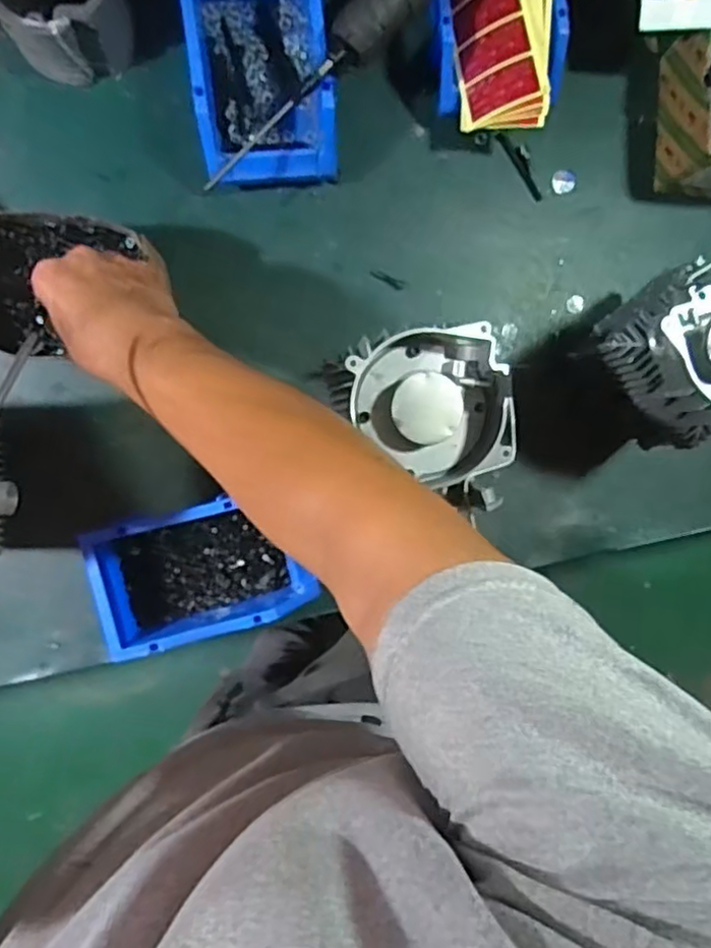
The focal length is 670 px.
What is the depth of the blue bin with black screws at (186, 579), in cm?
60.5
